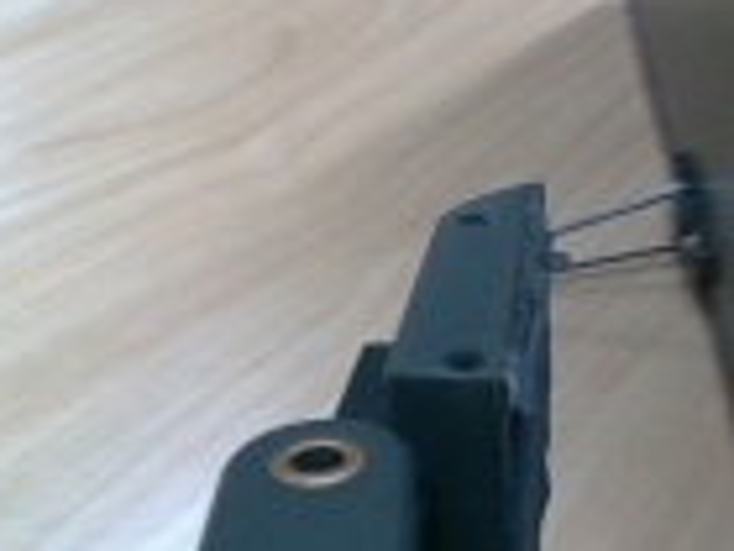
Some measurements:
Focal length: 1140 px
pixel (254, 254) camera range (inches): 13
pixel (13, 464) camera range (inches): 11
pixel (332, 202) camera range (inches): 14
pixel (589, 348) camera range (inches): 13
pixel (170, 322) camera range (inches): 12
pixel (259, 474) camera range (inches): 3
